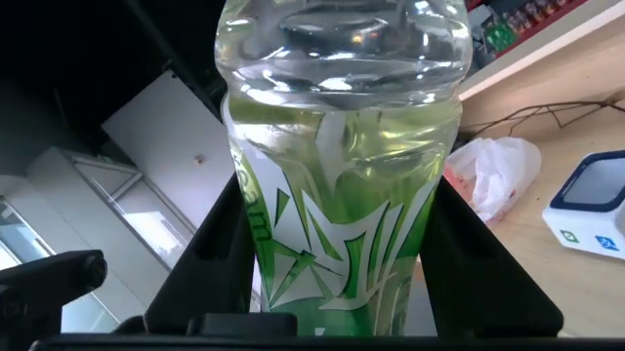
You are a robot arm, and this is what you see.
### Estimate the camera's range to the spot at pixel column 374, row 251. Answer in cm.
9 centimetres

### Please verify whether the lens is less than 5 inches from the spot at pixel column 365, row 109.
Yes

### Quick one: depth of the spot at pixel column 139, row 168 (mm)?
3713 millimetres

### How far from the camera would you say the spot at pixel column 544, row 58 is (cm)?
70 centimetres

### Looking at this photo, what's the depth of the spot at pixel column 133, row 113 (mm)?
3660 millimetres

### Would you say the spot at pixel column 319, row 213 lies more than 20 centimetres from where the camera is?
No

